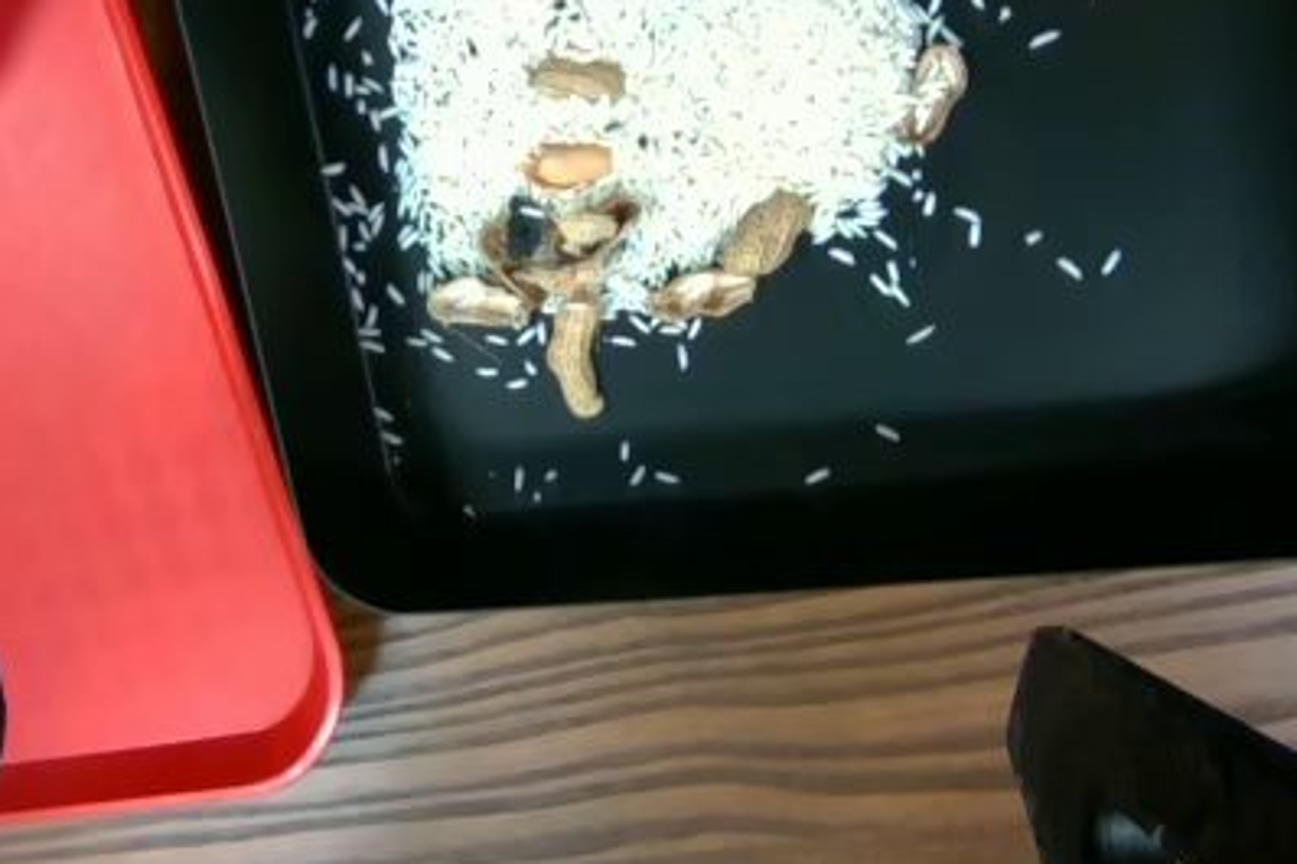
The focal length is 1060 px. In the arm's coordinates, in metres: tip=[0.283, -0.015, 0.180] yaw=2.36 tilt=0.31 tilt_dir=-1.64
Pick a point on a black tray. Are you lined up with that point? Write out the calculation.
Black tray: pixel (1266, 399)
Going straight down, the gripper lands at: (656, 285)
Offset right in the picture ≈ 0.144 m
Offset up in the picture ≈ -0.022 m
Picture right, in the arm's axes = (cos(yaw), sin(yaw)) = (cos(2.36), sin(2.36)) = (-0.710, 0.704)
Picture up, in the arm's axes = (-sin(yaw), cos(yaw)) = (-0.704, -0.710)
Move = offset right * picture right + offset up * picture up = 0.144 * (-0.710, 0.704) + (-0.022) * (-0.704, -0.710) = (-0.087, 0.117) m
Target = tip + move = (0.283, -0.015) + (-0.087, 0.117) = (0.196, 0.102) m
Distance to move = sqrt((-0.087)^2 + 0.117^2) = 0.146 m
Lined up (within 0.02 m)? 0.146 >= 0.02, so no
